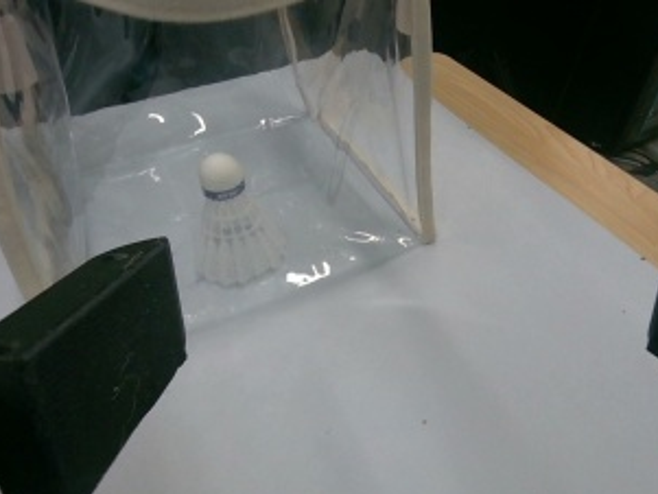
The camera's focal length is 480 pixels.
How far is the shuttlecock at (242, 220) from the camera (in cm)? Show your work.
Real size ≈ 7.9 cm
Opposite edges: (242, 167), (242, 285)
Apparent size = 285 - 167 = 118 px
Depth = focal length × real size / apparent size = 480 × 7.9 / 118 = 32.1 cm
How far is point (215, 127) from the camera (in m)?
0.439
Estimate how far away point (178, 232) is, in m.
0.350
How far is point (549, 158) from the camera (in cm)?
45.2
